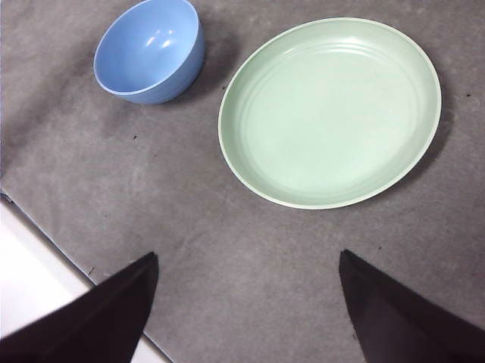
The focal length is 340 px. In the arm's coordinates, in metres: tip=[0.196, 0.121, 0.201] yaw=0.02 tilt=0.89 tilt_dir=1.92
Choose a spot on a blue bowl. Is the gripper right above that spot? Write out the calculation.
Blue bowl: pixel (148, 57)
Where the gripper would land: (329, 310)
Error right in the picture ≈ -0.196 m
Error up in the picture ≈ 0.306 m
Picture right, in the arm's axes = (cos(yaw), sin(yaw)) = (cos(0.02), sin(0.02)) = (1.000, 0.020)
Picture up, in the arm's axes = (-sin(yaw), cos(yaw)) = (-0.020, 1.000)
Move = error right × picture right + error up × picture up = -0.196 × (1.000, 0.020) + 0.306 × (-0.020, 1.000) = (-0.202, 0.302) m
New position = tip + move = (0.196, 0.121) + (-0.202, 0.302) = (-0.006, 0.423) m
Distance to move = √((-0.202)² + 0.302²) = 0.363 m
Lined up (within 0.02 m)? 0.363 ≥ 0.02, so no
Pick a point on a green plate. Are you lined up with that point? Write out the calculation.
Green plate: pixel (329, 113)
Where the gripper would land: (329, 310)
Error right in the picture ≈ 0.019 m
Error up in the picture ≈ 0.179 m
Picture right, in the arm's axes = (cos(yaw), sin(yaw)) = (cos(0.02), sin(0.02)) = (1.000, 0.020)
Picture up, in the arm's axes = (-sin(yaw), cos(yaw)) = (-0.020, 1.000)
Move = error right × picture right + error up × picture up = 0.019 × (1.000, 0.020) + 0.179 × (-0.020, 1.000) = (0.015, 0.179) m
New position = tip + move = (0.196, 0.121) + (0.015, 0.179) = (0.211, 0.300) m
Distance to move = √(0.015² + 0.179²) = 0.180 m
Lined up (within 0.02 m)? 0.180 ≥ 0.02, so no
